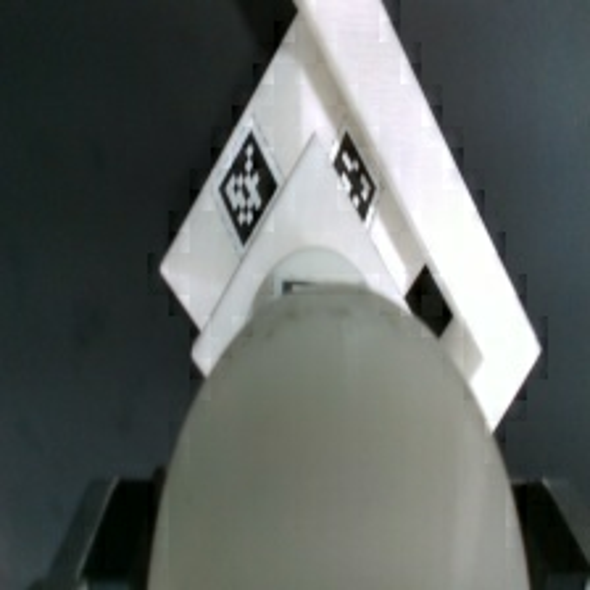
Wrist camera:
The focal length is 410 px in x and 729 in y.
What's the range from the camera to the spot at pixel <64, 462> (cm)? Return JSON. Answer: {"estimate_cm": 20.4}
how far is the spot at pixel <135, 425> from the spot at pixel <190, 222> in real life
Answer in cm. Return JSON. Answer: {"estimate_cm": 6.9}
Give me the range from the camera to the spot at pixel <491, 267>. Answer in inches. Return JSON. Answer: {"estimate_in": 6.8}
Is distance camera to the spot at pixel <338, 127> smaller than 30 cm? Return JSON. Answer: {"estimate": true}
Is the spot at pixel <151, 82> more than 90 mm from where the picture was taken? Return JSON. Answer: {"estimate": true}
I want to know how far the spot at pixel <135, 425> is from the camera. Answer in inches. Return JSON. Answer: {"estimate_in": 8.0}
